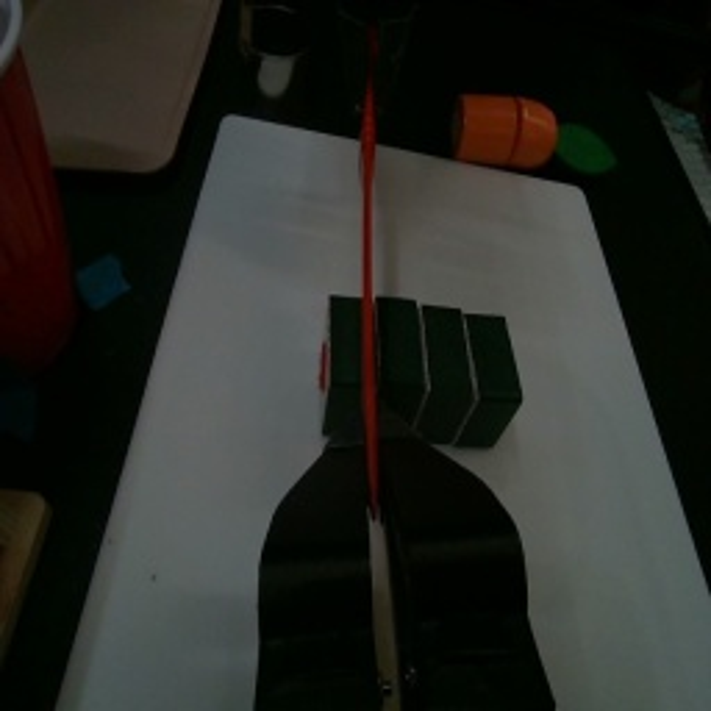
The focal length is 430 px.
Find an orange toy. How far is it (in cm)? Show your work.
Position in the image: (512, 126)
Edge pixels: (453, 125), (557, 138)
Size in the image = sqrt((557 - 453)^2 + (138 - 125)^2) = 105 px
Physical size ≈ 7.9 cm
Depth = focal length * physical size / size in the image = 430 * 7.9 / 105 = 32.4 cm
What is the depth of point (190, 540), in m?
0.18
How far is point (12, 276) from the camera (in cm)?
16.8
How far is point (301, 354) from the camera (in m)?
0.23
